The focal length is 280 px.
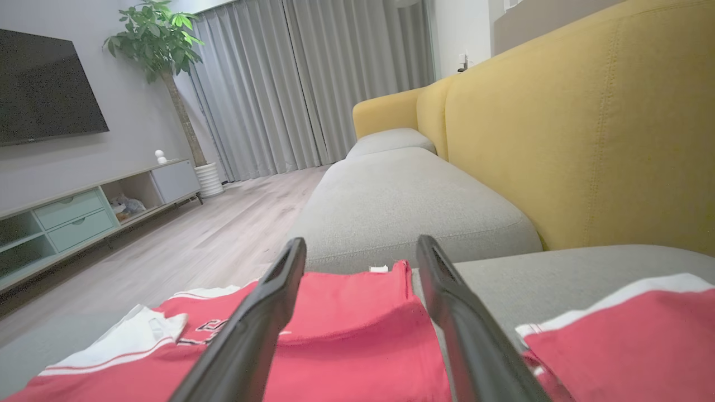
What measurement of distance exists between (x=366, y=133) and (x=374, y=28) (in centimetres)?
133.9

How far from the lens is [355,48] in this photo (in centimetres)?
313.0

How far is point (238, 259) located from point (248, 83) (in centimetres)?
280.7

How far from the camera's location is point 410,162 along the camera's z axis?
1.049 meters

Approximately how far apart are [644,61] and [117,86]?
3.439 meters

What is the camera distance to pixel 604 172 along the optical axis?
41.4cm

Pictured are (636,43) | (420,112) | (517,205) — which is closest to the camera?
(636,43)

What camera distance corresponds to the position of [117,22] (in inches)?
96.43

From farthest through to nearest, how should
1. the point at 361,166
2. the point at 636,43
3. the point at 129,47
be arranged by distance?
1. the point at 129,47
2. the point at 361,166
3. the point at 636,43

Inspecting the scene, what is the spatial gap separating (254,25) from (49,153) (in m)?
2.408

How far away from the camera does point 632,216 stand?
42.0cm

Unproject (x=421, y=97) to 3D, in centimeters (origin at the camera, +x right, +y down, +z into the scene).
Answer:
(50.3, -100.2, 217.8)

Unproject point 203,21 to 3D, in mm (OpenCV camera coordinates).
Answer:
(-1814, -2369, 3132)

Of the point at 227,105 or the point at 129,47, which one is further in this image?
the point at 227,105

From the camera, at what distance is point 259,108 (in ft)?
11.316

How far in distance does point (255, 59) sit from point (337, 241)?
11.611 ft

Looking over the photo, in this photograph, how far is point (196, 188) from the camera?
9.064ft

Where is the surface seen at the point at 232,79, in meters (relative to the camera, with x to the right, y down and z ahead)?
(-1.540, -1.771, 3.348)

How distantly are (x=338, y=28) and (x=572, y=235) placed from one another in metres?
3.458

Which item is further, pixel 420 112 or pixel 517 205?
pixel 420 112

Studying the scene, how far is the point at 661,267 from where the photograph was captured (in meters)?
0.300

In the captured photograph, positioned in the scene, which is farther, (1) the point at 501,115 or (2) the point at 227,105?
(2) the point at 227,105

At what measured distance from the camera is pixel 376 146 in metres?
1.853
